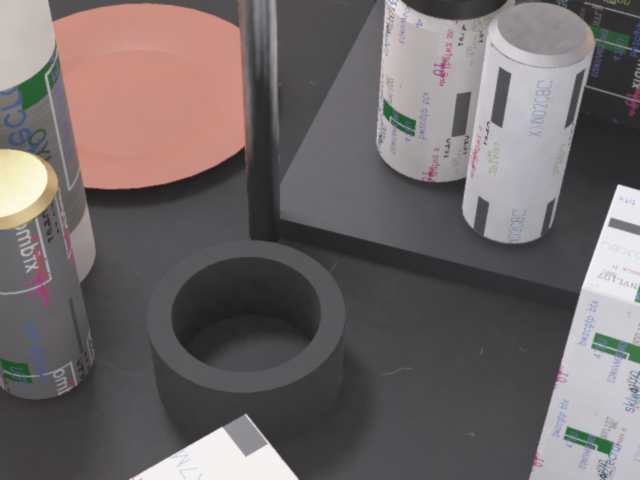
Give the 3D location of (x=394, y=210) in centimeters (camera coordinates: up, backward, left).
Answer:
(1.7, -66.3, -4.4)

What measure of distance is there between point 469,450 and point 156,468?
0.17 metres

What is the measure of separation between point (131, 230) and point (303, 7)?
0.831 ft

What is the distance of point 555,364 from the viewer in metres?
0.61

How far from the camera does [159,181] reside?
2.235ft

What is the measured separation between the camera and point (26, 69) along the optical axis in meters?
0.53

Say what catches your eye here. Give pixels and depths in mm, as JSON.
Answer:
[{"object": "plate", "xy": [150, 92], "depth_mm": 756}]

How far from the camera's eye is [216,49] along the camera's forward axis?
30.68 inches

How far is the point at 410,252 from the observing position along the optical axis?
64.1cm

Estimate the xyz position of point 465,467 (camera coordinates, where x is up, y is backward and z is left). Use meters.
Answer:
(-0.114, -0.561, -0.073)

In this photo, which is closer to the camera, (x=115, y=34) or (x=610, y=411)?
(x=610, y=411)

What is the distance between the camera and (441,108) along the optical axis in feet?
2.07

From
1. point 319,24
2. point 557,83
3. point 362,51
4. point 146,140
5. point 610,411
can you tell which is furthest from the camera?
point 319,24

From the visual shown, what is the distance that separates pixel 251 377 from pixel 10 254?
12.7 centimetres

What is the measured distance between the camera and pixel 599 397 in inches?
17.74

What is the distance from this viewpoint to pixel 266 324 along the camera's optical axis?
24.54 inches

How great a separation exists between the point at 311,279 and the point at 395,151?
0.405 feet

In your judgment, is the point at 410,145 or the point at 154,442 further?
the point at 410,145
